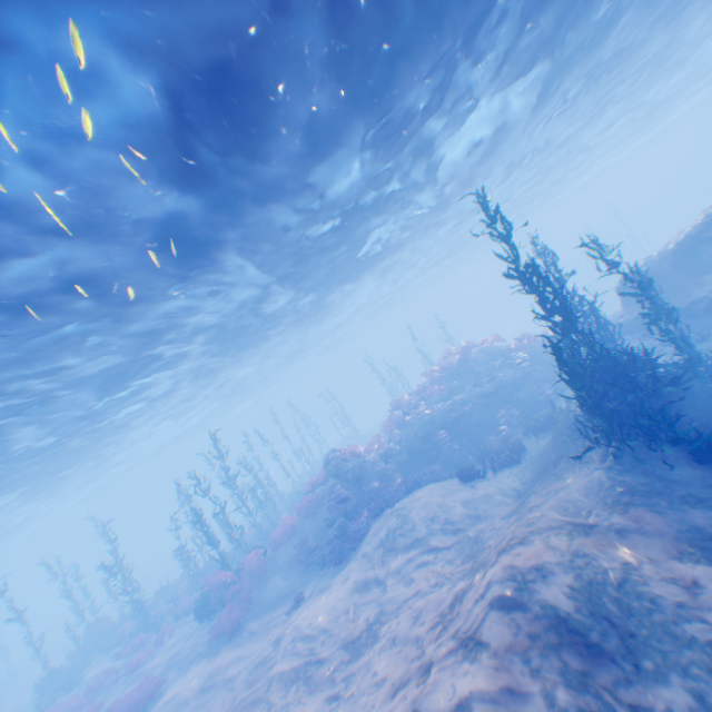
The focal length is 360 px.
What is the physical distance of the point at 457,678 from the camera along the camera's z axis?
4285 mm

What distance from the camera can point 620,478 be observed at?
7172mm

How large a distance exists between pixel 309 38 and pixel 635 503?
35.9ft

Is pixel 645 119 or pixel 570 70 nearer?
pixel 570 70

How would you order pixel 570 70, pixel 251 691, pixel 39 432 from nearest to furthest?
pixel 251 691 < pixel 570 70 < pixel 39 432

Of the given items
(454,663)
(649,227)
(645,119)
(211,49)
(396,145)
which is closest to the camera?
(454,663)

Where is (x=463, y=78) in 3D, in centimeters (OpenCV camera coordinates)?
(351, -907, 1163)

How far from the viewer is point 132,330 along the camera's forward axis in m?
14.3

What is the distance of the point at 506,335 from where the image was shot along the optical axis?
5166 cm

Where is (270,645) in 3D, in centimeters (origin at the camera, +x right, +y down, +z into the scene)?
(-262, 893, 1097)

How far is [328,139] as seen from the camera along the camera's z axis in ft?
34.6

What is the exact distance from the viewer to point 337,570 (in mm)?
13430

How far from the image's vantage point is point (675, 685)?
12.1 feet

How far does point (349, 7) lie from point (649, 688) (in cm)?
1159

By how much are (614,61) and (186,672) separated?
33.5m

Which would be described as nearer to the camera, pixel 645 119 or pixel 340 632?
pixel 340 632

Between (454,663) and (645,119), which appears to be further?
(645,119)

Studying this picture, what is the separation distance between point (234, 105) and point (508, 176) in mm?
23562

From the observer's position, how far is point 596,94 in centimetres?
2034

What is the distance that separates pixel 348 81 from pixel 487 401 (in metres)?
15.9

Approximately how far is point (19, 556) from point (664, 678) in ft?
374

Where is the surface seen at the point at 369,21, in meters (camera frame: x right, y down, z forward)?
(0.30, -7.30, 7.77)

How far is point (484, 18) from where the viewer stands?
969 cm
